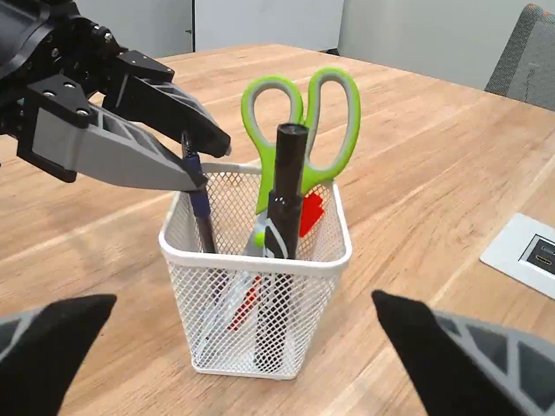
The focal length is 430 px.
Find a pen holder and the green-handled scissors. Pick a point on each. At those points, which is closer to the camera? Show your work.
Pen holder: pixel (249, 311), depth ≈ 22.4 cm
Green-handled scissors: pixel (327, 76), depth ≈ 26.6 cm
Depths: 22.4 < 26.6
Answer: pen holder
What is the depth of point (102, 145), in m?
0.206
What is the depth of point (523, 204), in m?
0.464
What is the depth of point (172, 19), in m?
2.248
